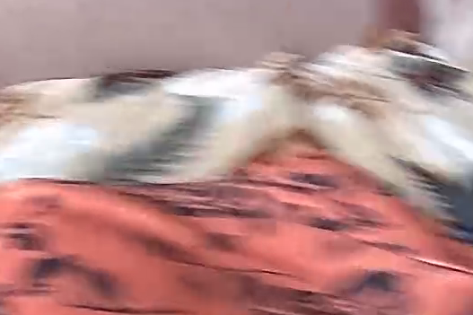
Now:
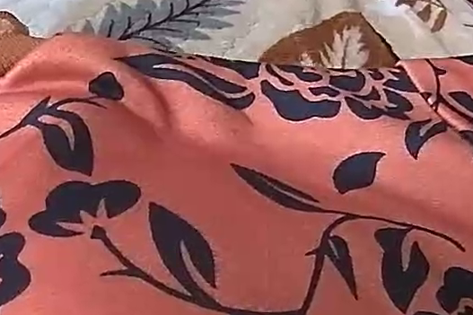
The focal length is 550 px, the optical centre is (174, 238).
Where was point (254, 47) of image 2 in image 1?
[219, 170]
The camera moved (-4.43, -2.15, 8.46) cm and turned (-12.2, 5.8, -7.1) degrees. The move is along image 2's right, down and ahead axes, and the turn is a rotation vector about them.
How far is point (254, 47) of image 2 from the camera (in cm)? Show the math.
Match in image 1: (219, 170)
Lens distortion: too large to triangulate
Estimated depth ≈ 29.9 cm
